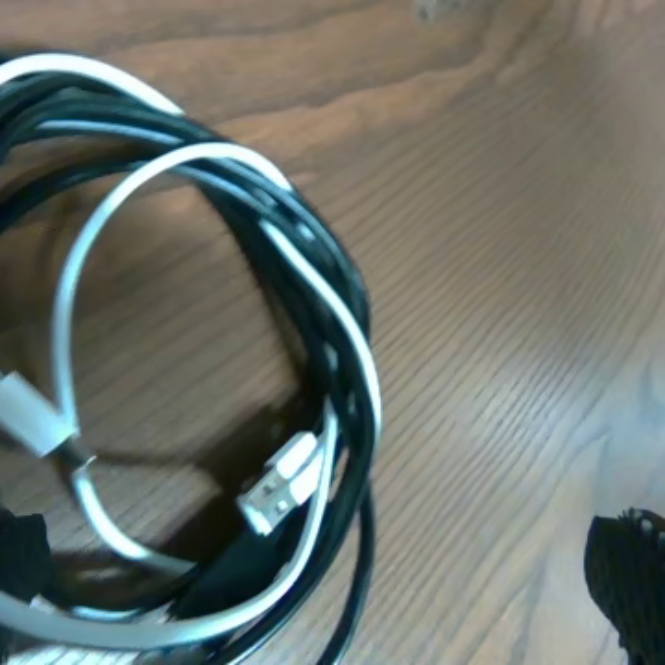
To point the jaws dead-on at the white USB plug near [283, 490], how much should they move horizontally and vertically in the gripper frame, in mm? Shift 9 mm to the left and 28 mm down.
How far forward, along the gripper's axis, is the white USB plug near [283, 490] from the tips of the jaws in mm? About 45 mm along the axis.
